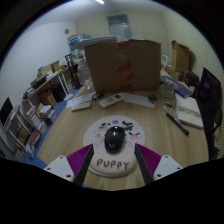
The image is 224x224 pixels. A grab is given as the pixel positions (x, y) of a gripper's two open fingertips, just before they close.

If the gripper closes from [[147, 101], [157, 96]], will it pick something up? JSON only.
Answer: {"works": true}

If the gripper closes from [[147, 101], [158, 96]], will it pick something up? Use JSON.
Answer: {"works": true}

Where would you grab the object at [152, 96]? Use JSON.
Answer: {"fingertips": [[146, 97], [158, 99]]}

